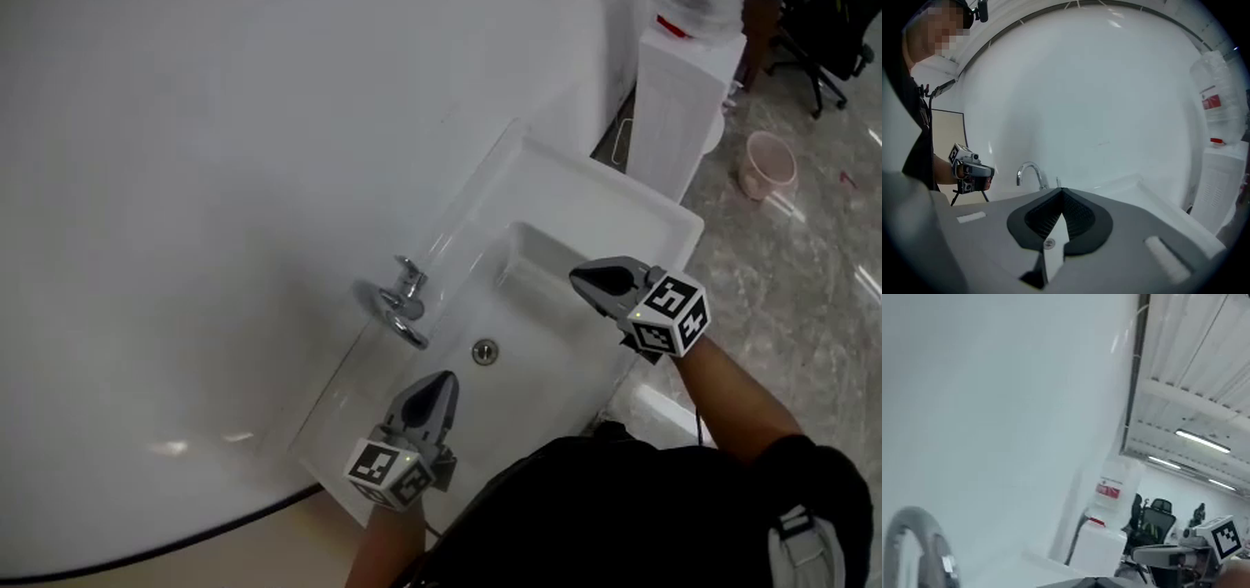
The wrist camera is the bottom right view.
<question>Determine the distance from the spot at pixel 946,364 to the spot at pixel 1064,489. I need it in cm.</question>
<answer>Somewhere around 90.6 centimetres.</answer>
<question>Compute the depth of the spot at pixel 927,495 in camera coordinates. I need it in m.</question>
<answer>Looks like 0.273 metres.</answer>
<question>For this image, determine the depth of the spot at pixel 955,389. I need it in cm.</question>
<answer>Approximately 29.9 centimetres.</answer>
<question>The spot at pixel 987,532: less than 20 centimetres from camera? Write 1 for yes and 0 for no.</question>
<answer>0</answer>
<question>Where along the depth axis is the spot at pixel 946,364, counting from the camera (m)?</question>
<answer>0.270 metres.</answer>
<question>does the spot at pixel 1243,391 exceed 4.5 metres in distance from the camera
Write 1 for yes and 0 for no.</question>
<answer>0</answer>
